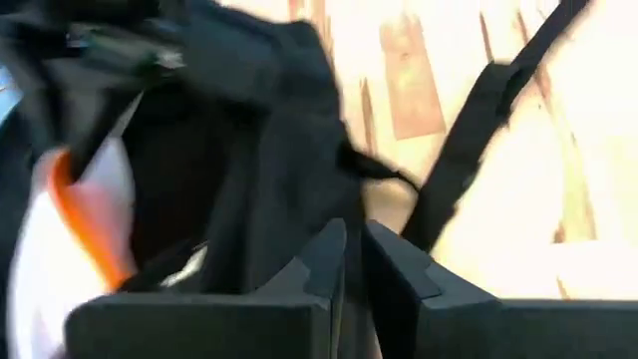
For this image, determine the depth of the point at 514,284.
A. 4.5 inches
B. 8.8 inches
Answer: B
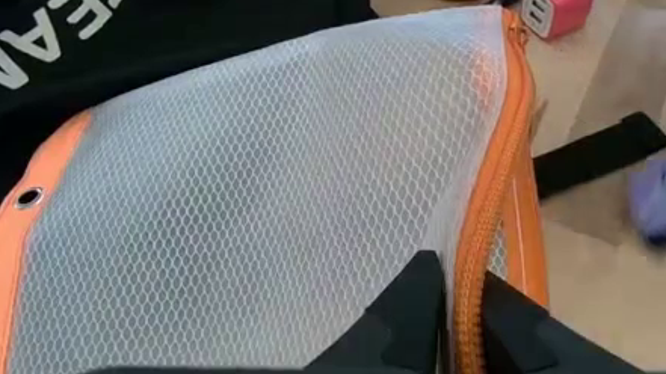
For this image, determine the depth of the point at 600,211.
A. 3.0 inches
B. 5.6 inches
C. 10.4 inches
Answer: C
